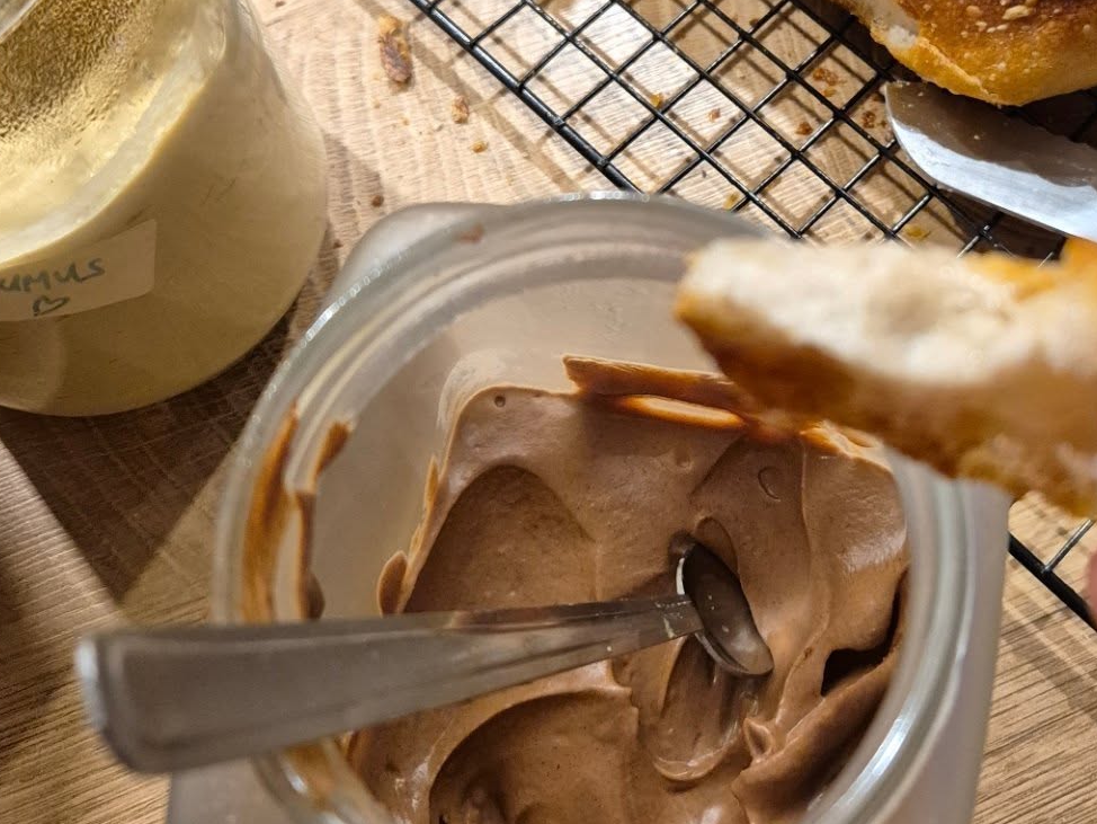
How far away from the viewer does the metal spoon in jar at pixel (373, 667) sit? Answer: 23.3 centimetres
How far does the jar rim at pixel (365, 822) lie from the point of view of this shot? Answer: 23.7 centimetres
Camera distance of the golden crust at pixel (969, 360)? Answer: 20.8 centimetres
